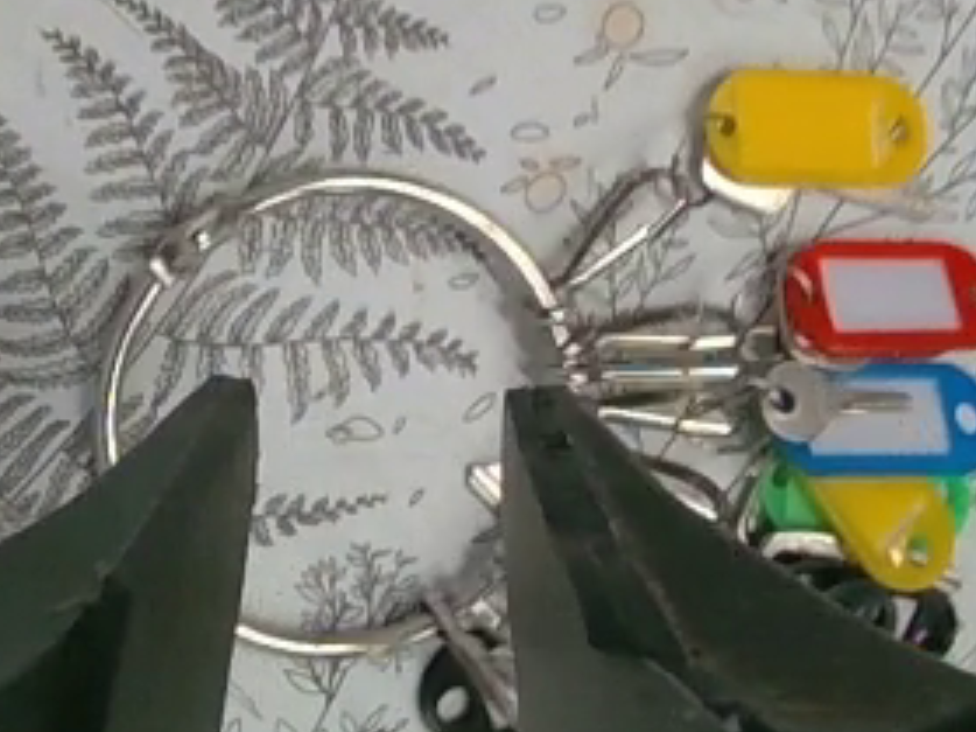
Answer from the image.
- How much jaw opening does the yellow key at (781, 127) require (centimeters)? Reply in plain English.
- Side to side, the width of the yellow key at (781, 127) is about 2.1cm.
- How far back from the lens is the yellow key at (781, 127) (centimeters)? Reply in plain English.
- The estimated depth of the yellow key at (781, 127) from the camera is 25.1cm.
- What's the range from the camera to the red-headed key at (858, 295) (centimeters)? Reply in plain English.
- Looking through the camera, the red-headed key at (858, 295) is about 25.7cm away.
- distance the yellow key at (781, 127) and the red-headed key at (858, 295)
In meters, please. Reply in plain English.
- Measured point to point, the yellow key at (781, 127) and the red-headed key at (858, 295) are 0.036m apart.
